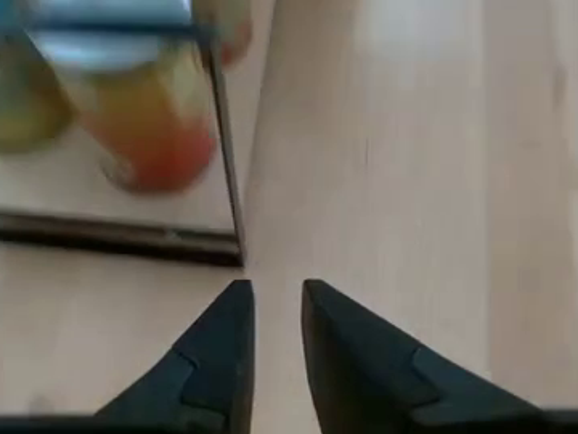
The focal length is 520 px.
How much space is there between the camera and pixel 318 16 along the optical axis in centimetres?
40.3

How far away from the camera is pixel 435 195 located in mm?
330

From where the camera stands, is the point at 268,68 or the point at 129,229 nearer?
the point at 129,229

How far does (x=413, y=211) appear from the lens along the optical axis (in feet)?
1.06

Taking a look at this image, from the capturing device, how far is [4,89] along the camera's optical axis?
0.794ft

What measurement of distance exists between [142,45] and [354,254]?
0.17 metres

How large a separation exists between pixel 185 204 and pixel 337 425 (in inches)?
7.89

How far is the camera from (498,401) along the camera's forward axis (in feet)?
0.21

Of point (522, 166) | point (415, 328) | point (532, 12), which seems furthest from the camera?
point (532, 12)

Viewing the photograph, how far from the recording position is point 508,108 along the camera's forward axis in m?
0.36

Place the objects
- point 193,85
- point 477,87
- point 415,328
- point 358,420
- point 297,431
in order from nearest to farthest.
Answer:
point 358,420, point 193,85, point 297,431, point 415,328, point 477,87

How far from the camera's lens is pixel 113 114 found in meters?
0.21

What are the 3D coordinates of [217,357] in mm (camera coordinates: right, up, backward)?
(-10, -19, -70)

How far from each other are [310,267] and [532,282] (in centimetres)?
12.4

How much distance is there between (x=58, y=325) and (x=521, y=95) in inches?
13.11

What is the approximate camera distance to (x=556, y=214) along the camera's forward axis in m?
0.33

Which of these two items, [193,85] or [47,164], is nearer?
[193,85]

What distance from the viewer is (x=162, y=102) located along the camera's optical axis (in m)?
0.21

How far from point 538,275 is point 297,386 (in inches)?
5.92

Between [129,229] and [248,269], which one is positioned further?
[248,269]

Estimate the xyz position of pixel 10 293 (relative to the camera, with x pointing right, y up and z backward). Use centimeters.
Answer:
(-16.5, -4.5, -29.0)

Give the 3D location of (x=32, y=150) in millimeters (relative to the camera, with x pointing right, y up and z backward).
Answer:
(-146, 38, -281)

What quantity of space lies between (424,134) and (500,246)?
8.7cm
